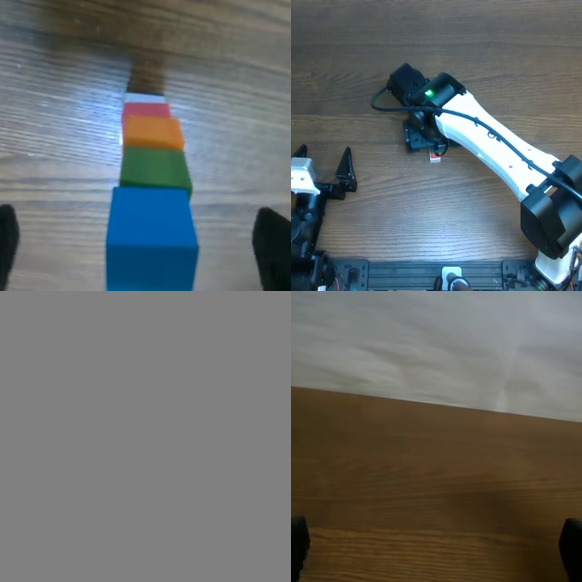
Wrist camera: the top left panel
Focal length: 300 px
The Euclidean distance from the gripper fingertips to the blue cube at pixel (151, 232) is fifteen millimetres.
